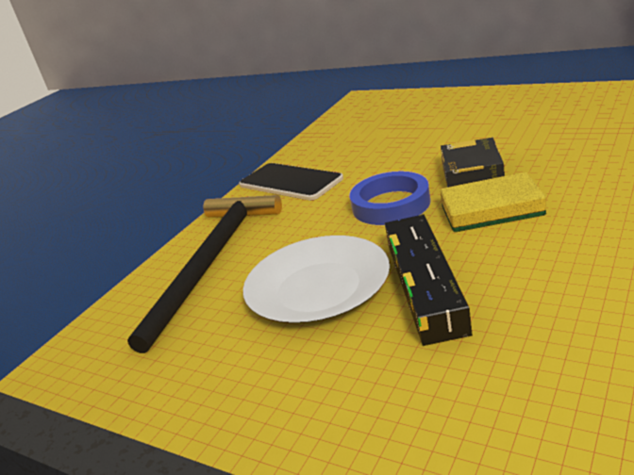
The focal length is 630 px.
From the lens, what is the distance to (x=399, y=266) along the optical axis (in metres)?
0.644

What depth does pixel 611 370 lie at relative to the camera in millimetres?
511

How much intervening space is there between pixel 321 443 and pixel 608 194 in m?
0.464

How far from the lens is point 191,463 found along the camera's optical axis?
0.206 meters

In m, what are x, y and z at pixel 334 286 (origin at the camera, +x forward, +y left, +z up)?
(0.688, -0.019, -0.054)

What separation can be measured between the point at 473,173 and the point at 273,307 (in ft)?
1.073

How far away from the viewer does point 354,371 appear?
572mm

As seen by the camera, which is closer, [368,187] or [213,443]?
[213,443]

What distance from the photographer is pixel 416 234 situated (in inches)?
27.07

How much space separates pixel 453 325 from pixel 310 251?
22.7 centimetres

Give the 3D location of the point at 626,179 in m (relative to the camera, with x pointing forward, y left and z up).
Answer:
(0.762, -0.373, 0.070)

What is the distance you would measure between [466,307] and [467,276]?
10.2cm

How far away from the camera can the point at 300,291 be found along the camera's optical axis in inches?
27.29

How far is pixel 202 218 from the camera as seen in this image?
915 mm

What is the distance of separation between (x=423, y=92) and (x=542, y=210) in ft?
1.704

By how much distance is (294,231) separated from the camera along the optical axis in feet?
2.700

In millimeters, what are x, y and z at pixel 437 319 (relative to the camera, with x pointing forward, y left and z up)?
(567, -108, -73)

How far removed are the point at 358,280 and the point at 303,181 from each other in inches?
11.15

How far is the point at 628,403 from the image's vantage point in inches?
18.90
